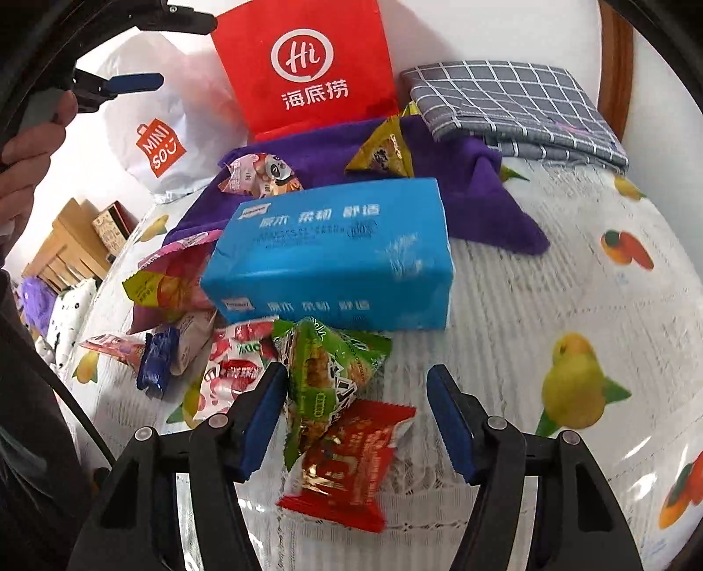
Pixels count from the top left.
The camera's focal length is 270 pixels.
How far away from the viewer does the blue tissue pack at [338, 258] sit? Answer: I'd estimate 13.7 cm.
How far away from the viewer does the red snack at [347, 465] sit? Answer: I'd estimate 11.4 cm.
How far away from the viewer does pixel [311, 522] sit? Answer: I'd estimate 10.9 cm.
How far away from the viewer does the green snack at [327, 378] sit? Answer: I'd estimate 11.2 cm.
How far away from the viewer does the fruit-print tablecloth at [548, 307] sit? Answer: I'd estimate 15.6 cm.
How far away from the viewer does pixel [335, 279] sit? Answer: I'd estimate 13.9 cm.
